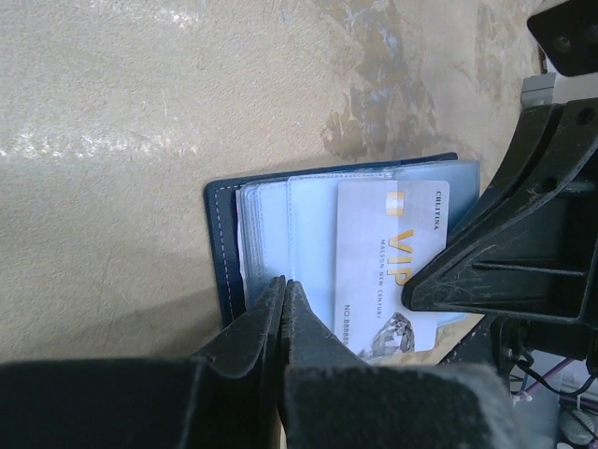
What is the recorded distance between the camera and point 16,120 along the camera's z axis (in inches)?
3.76

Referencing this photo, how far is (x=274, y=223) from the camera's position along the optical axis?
148 mm

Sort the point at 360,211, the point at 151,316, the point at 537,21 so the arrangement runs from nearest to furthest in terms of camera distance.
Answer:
the point at 151,316 < the point at 360,211 < the point at 537,21

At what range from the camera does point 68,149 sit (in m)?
0.104

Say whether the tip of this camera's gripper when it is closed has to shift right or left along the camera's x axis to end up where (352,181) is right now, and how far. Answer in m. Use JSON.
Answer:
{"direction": "right", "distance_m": 0.029}

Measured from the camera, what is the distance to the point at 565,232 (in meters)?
0.169

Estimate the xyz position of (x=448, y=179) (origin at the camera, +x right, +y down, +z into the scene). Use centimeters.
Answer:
(7.3, -2.5, 18.5)

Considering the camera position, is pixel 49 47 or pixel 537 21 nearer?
pixel 49 47

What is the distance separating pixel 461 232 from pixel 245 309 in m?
0.108

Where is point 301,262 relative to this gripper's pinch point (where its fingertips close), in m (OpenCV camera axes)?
(0.007, -0.010, 0.008)

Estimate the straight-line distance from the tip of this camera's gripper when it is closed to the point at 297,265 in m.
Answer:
0.012

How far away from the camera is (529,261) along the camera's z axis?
0.170 metres

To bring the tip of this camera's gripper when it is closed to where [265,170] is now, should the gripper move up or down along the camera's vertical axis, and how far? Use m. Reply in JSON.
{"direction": "up", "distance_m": 0.049}

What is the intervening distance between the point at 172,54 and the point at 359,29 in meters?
0.114

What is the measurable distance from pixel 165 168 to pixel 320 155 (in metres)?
0.079

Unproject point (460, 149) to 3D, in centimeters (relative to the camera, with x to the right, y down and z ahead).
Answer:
(12.8, -6.5, 30.0)

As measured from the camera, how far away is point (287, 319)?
0.328ft

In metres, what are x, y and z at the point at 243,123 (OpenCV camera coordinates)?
(-0.025, -0.042, 0.147)

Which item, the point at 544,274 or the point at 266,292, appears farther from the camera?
the point at 544,274

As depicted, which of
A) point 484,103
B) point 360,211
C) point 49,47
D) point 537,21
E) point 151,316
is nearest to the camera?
point 49,47

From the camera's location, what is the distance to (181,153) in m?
0.129

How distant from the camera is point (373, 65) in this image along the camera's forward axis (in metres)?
0.207

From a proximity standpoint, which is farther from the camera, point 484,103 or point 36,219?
point 484,103

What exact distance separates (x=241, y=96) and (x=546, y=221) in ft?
0.483

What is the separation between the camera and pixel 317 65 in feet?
0.574

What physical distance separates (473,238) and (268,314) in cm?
11.1

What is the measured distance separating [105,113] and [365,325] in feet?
0.444
